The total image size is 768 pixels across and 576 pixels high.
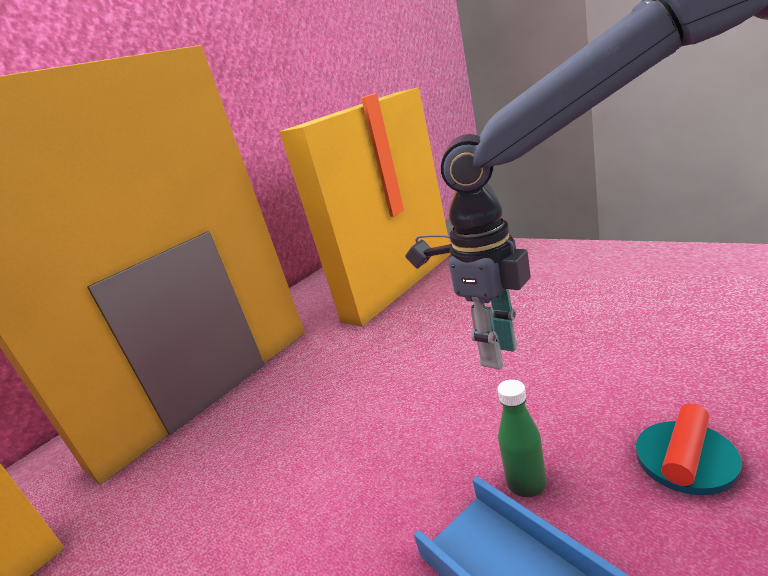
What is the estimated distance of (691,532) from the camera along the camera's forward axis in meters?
0.57

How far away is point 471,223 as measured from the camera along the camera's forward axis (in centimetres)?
49.5

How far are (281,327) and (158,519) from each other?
513 millimetres

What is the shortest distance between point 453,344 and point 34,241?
799 millimetres

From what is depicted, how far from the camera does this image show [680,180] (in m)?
1.99

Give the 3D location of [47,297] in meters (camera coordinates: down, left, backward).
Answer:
(0.016, 0.572, -0.815)

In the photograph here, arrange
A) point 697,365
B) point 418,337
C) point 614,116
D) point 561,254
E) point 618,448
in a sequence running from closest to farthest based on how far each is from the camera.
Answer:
point 618,448 < point 697,365 < point 418,337 < point 561,254 < point 614,116

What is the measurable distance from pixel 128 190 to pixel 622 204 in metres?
2.02

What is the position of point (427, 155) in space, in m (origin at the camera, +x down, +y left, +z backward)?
(-0.378, -0.124, -1.369)

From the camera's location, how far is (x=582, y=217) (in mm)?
2603

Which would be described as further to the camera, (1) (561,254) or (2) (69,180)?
(1) (561,254)

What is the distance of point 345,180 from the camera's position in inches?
44.43

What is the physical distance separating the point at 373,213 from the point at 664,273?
0.70m

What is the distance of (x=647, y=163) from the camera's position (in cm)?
203.5

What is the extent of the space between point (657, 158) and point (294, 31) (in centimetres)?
153.1

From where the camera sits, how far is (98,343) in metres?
0.88

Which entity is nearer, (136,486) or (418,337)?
(136,486)

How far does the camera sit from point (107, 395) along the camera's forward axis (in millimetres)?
903

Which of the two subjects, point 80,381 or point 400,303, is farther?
point 400,303

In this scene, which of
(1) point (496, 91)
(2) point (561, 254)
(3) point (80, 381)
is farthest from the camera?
(1) point (496, 91)

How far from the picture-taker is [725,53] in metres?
1.72

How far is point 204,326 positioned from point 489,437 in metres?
0.64

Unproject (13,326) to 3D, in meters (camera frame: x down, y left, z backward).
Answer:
(0.063, 0.604, -0.782)
